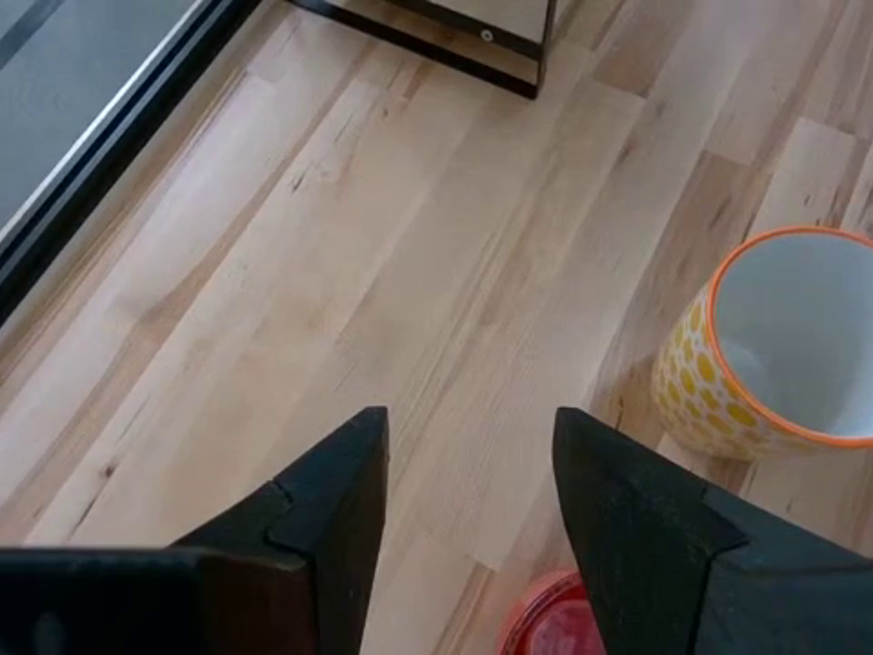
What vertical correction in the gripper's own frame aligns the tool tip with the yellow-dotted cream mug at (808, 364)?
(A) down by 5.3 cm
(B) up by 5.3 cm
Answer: A
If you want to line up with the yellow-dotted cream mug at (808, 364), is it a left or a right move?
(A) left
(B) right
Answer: B
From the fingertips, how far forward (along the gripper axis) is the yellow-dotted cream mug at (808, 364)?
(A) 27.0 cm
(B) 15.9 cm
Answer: B
